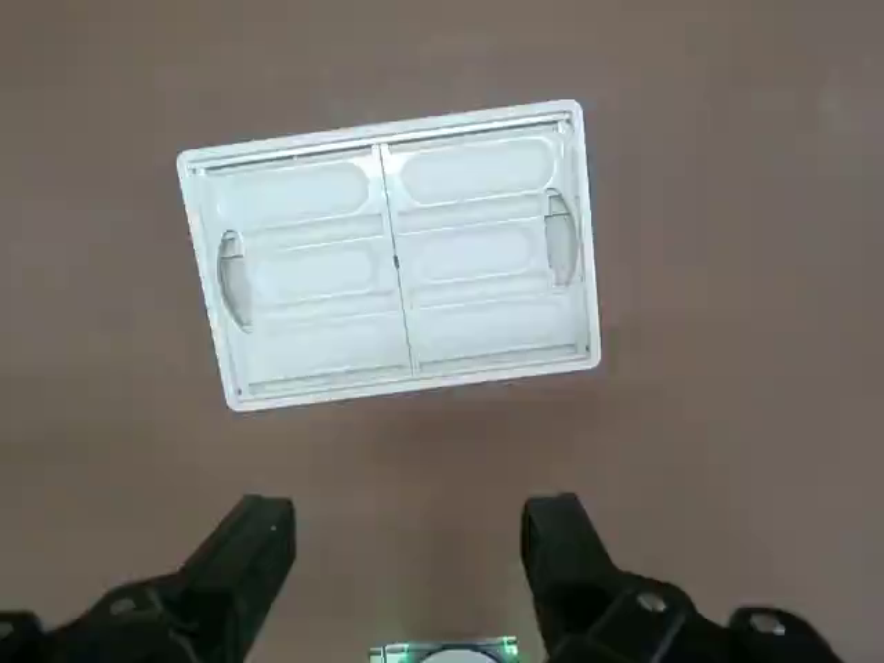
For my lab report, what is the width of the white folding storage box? 27.8 cm.
